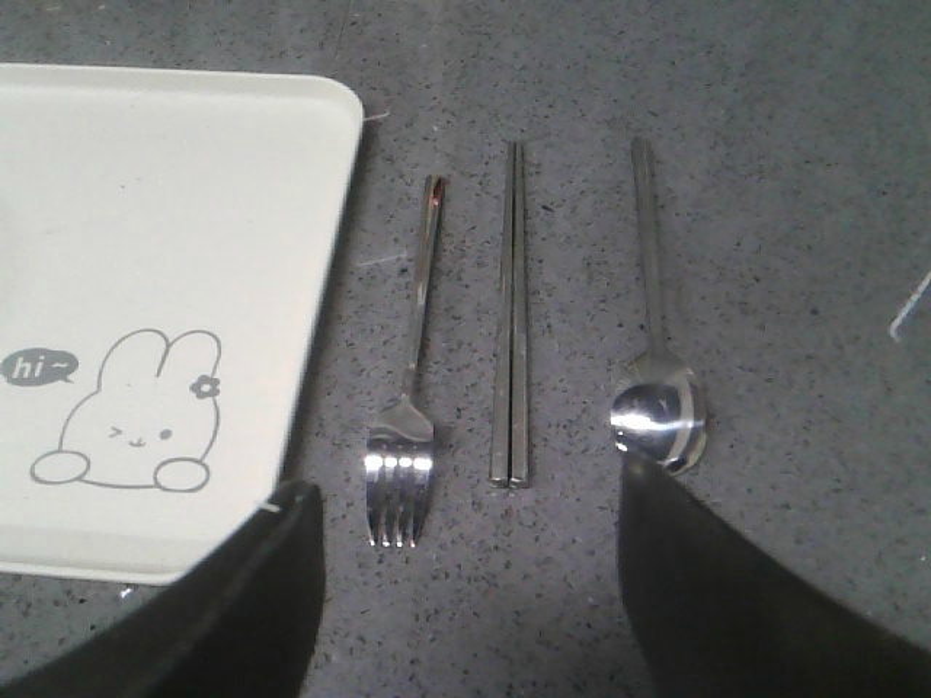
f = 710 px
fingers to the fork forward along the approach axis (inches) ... 6
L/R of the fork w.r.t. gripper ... left
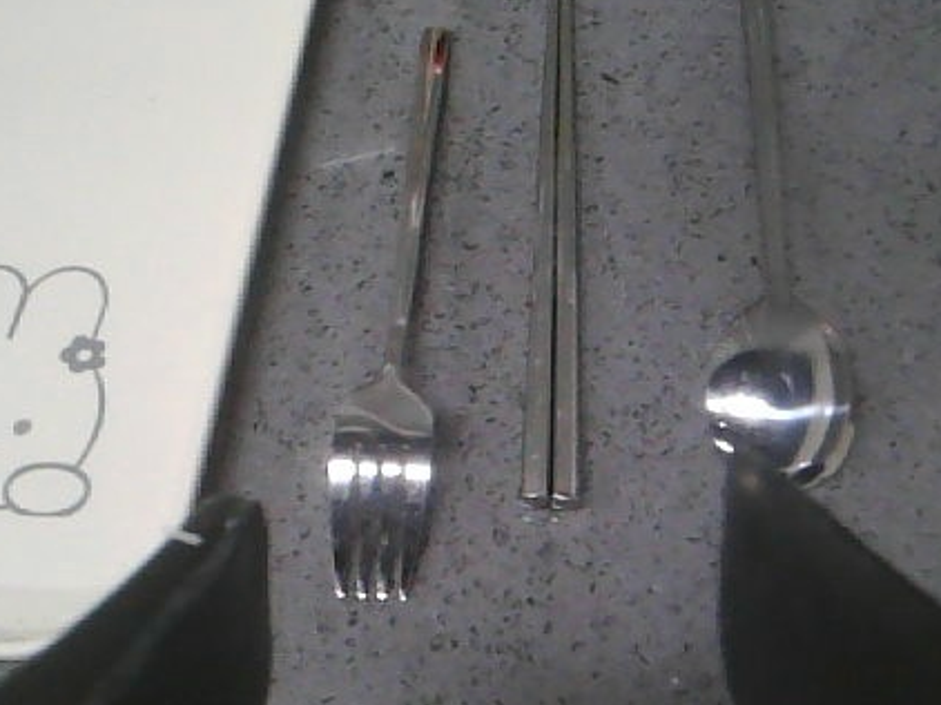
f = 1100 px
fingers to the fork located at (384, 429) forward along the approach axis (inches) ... 6
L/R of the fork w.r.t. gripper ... left
